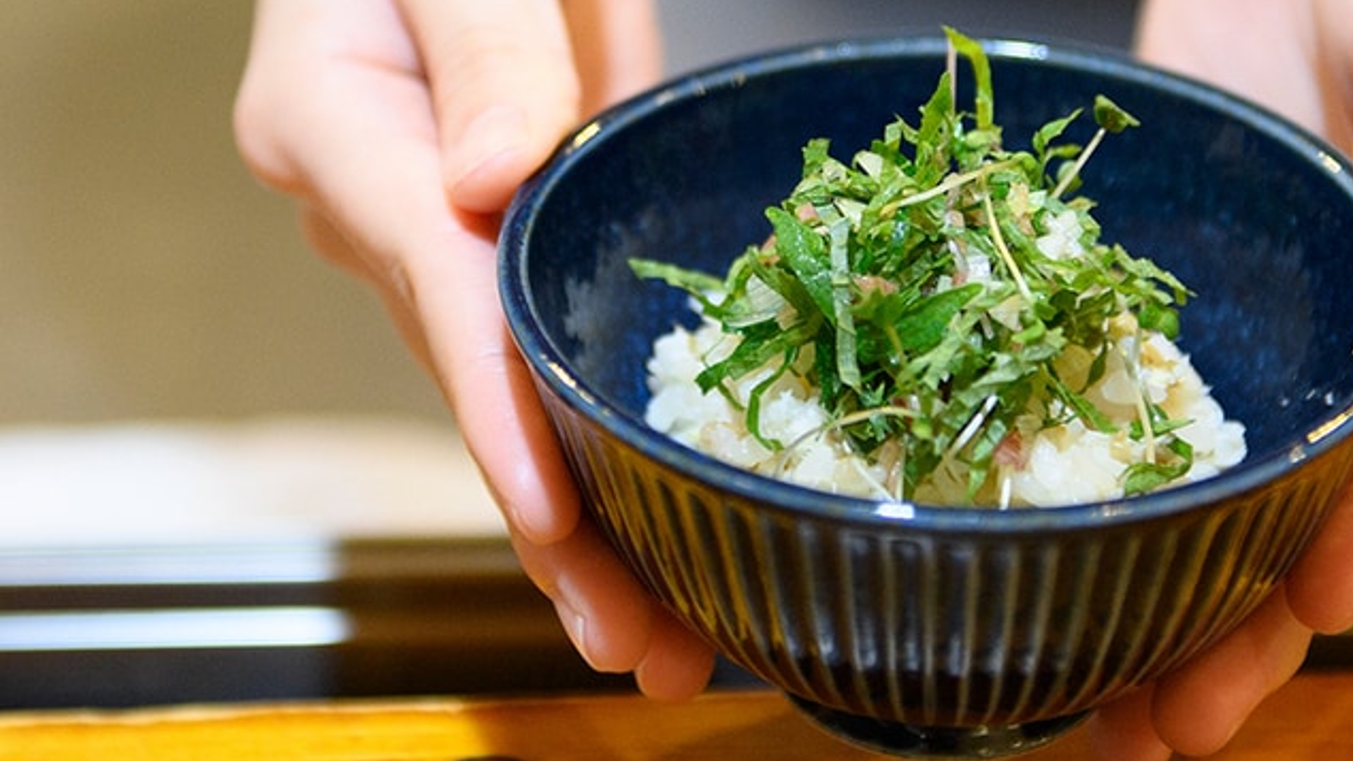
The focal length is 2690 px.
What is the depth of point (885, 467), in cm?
34.6
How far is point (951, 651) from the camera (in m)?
0.316
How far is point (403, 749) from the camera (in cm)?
37.3
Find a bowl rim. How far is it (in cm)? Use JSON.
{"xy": [951, 514], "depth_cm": 29.9}
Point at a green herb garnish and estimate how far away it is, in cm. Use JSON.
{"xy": [947, 295], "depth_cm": 34.6}
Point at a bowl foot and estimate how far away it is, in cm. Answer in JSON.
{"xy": [936, 734], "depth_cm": 34.8}
